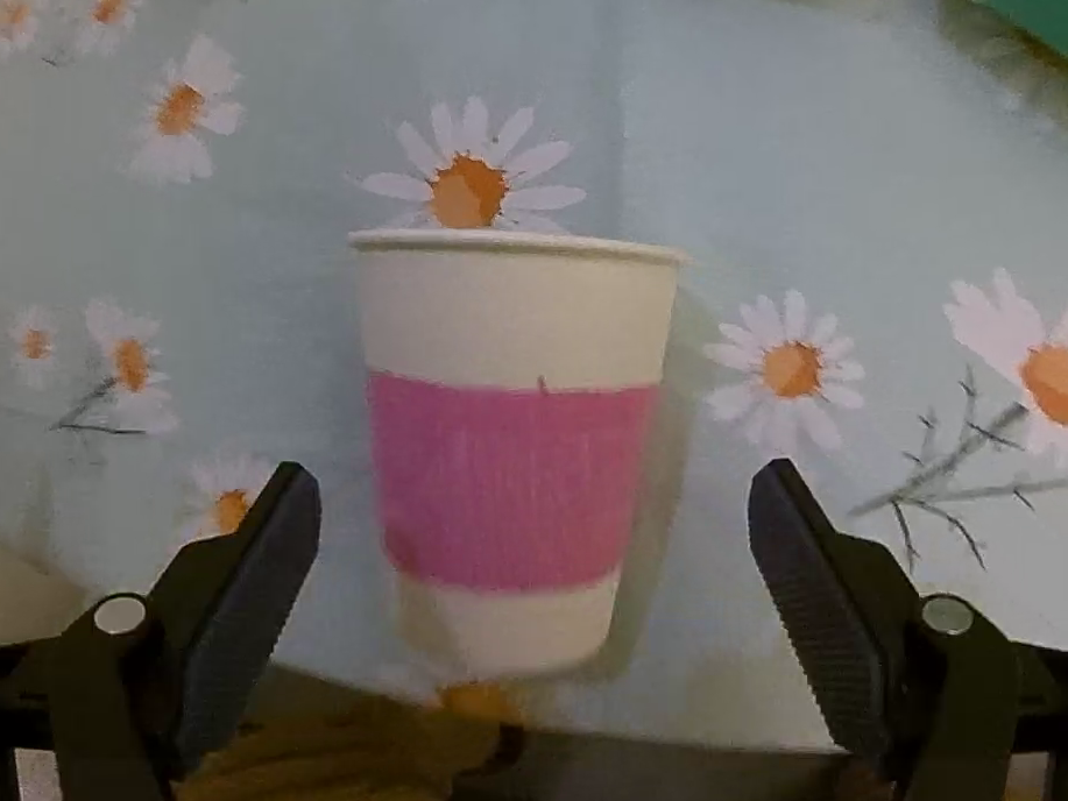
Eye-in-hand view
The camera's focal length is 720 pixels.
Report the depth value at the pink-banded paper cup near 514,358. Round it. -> 13 cm.
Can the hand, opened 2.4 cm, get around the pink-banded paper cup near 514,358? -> Nope.
